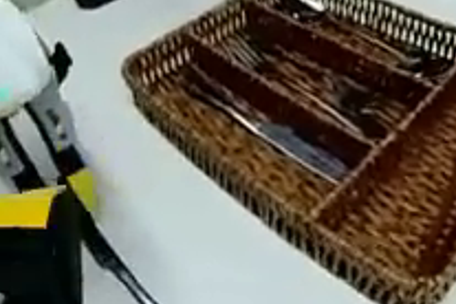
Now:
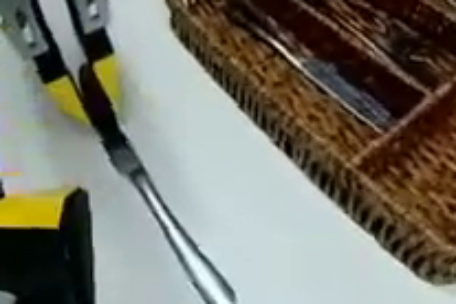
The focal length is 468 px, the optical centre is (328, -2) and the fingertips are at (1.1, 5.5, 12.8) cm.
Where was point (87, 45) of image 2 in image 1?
[59, 161]
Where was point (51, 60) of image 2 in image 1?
[28, 177]
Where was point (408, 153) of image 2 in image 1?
[366, 199]
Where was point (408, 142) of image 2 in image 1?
[365, 189]
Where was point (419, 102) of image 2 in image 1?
[367, 154]
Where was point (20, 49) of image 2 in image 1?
out of view
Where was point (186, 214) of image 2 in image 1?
[167, 294]
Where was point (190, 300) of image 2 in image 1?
out of view
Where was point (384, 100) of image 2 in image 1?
[338, 153]
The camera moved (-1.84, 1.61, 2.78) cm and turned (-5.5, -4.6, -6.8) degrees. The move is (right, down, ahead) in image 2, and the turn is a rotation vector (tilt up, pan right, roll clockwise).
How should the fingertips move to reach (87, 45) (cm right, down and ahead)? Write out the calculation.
In image 1: (59, 161)
Lens distortion: too large to triangulate
Estimated depth: about 29.5 cm
Right of the camera: about -16.9 cm
Down from the camera: about 3.3 cm
From the fingertips = (right, down, depth) - fingertips = (-16.9, 3.3, 29.5) - (1.1, 5.5, 12.8) = (-18.0, -2.2, 16.7) cm
Would closing now pinch that exact spot? no
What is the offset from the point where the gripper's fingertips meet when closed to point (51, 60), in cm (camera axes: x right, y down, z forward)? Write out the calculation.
In image 1: (28, 177)
Lens distortion: too large to triangulate
Estimated depth: about 27.9 cm
Right of the camera: about -19.0 cm
Down from the camera: about 4.3 cm
From the fingertips = (right, down, depth) - fingertips = (-19.0, 4.3, 27.9) - (1.1, 5.5, 12.8) = (-20.1, -1.2, 15.1) cm
Would closing now pinch that exact spot? no
